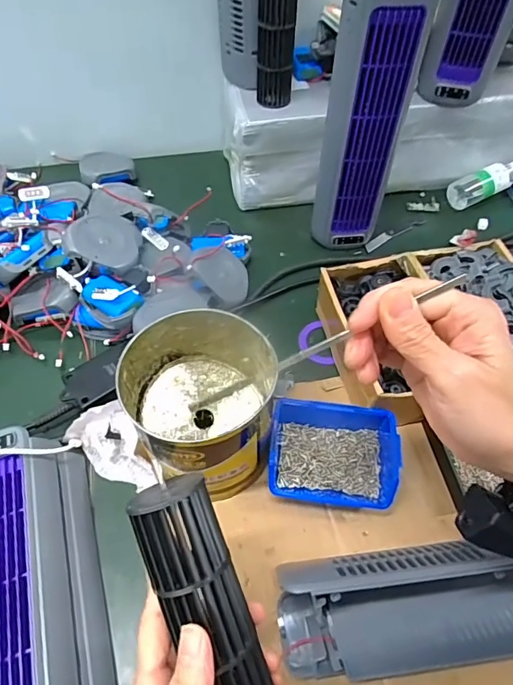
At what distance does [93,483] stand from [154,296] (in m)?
0.203

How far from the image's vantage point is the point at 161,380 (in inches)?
16.45

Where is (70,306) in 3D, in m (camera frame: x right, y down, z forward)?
(-0.206, -0.039, 0.516)

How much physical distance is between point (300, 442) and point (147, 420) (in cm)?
14.3

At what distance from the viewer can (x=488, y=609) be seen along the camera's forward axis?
0.391 m

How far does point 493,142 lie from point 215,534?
0.671 meters

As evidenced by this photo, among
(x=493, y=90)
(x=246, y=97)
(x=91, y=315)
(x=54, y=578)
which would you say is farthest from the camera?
(x=493, y=90)

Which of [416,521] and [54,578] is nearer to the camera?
[54,578]

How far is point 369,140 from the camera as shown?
0.493 m

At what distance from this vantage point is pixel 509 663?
35.4 cm

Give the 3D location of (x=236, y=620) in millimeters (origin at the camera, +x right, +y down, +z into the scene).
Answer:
(-10, 145, 243)

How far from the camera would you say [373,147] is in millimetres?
498

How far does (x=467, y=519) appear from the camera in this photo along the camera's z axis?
292 mm

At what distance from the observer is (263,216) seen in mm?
652

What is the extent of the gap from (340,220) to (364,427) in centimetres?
27.1

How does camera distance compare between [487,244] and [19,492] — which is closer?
[19,492]

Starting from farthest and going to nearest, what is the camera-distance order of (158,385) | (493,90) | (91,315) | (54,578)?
1. (493,90)
2. (91,315)
3. (158,385)
4. (54,578)

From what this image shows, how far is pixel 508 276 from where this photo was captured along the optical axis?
483 mm

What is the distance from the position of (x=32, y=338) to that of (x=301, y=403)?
0.309 meters

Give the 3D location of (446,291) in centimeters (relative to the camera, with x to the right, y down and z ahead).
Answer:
(10.1, -2.7, 24.7)

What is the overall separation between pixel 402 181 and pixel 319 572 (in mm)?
561

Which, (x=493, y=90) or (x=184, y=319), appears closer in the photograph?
(x=184, y=319)

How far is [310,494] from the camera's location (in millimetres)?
418
